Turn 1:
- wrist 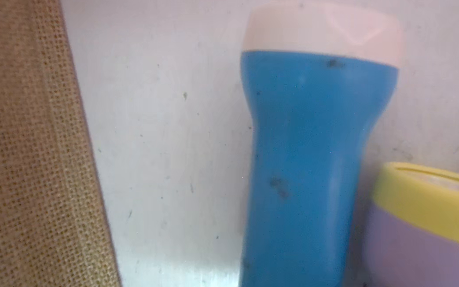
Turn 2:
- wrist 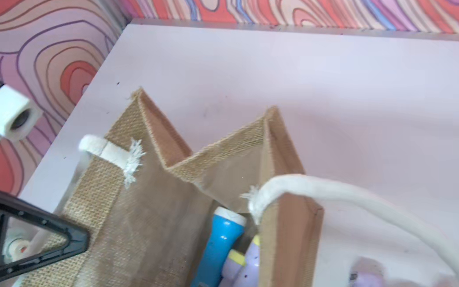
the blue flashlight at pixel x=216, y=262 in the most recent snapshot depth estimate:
39.2 cm
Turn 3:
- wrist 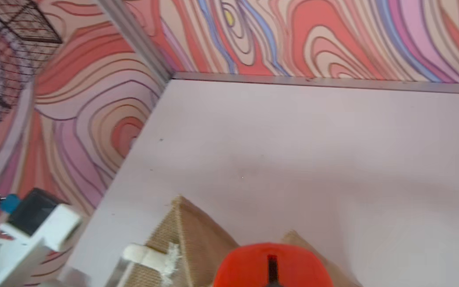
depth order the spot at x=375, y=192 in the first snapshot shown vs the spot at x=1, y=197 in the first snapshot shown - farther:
The spot at x=1, y=197 in the first snapshot shown
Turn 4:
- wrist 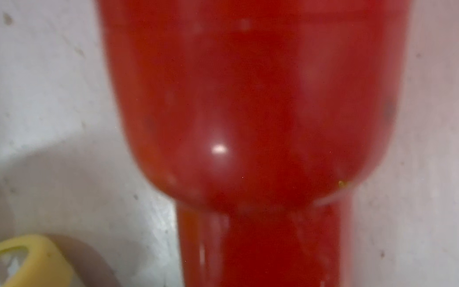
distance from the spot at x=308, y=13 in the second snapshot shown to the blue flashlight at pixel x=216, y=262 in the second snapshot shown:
46.9 cm
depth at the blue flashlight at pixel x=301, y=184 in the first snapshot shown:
8.4 cm
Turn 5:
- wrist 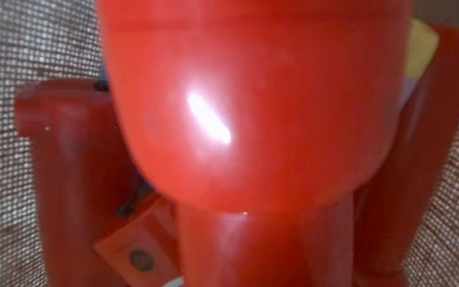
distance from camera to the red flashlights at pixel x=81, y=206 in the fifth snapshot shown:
10.6 cm
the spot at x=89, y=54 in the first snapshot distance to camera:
14.8 cm
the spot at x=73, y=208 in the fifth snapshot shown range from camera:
10.5 cm
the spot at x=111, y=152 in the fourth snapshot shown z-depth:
8.4 cm
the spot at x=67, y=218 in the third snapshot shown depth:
27.5 cm
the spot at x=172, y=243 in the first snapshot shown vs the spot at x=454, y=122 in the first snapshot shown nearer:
The spot at x=454, y=122 in the first snapshot shown
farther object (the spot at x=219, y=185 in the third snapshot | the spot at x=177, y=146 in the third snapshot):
The spot at x=177, y=146 in the third snapshot
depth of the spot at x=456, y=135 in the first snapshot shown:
9.7 cm
